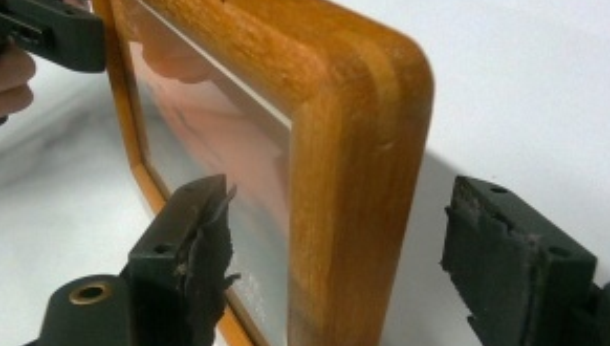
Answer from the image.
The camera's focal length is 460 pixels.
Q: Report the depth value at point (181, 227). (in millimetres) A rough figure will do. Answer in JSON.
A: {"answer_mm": 77}
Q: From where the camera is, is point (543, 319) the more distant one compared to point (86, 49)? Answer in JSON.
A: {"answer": false}
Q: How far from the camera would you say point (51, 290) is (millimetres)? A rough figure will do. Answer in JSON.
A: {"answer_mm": 210}
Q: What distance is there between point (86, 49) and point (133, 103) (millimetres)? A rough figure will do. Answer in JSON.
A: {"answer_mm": 36}
